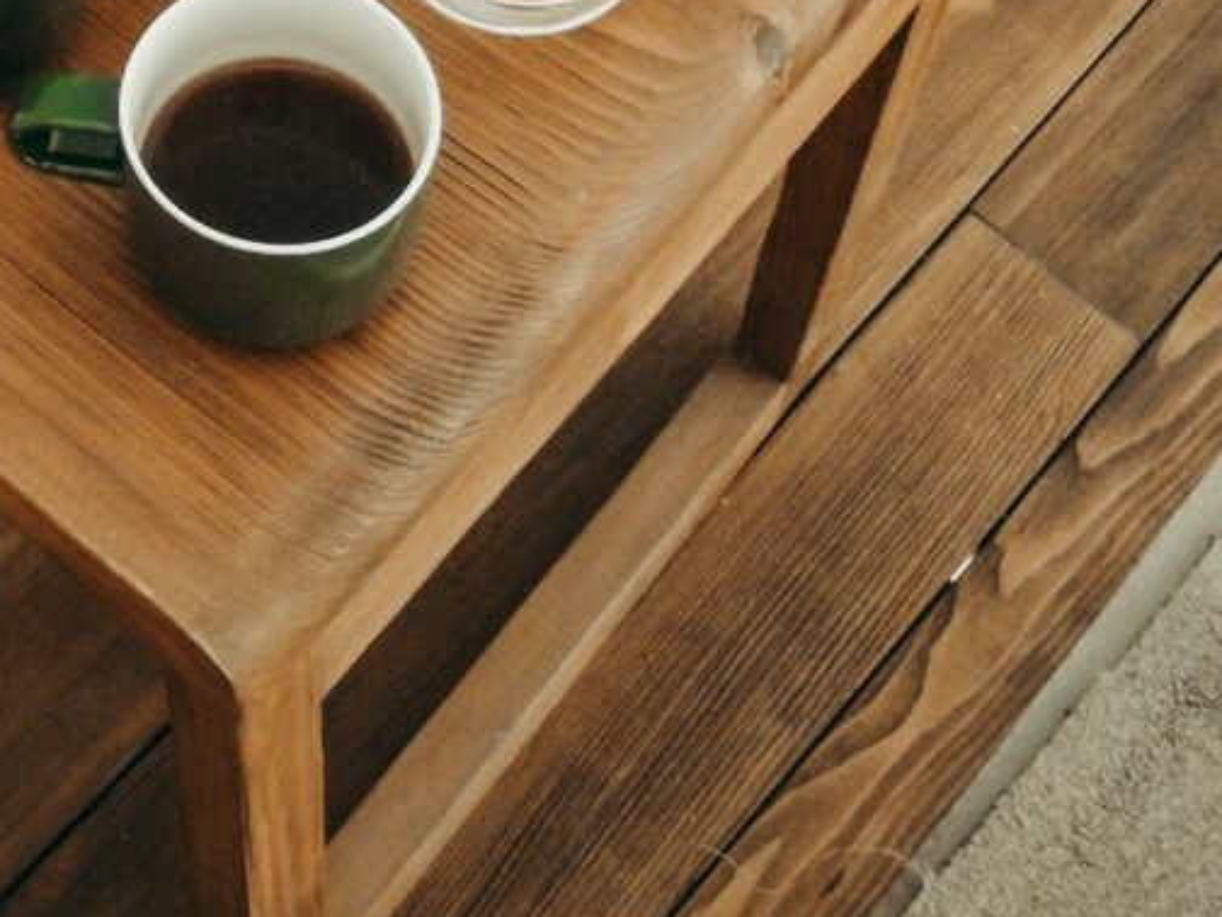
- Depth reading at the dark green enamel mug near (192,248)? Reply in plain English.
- Looks like 1085 millimetres.
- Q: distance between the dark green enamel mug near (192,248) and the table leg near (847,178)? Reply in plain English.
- I'd say 358 millimetres.
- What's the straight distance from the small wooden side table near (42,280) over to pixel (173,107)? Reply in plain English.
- The distance is about 58 millimetres.
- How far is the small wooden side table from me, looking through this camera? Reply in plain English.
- Looks like 1132 millimetres.
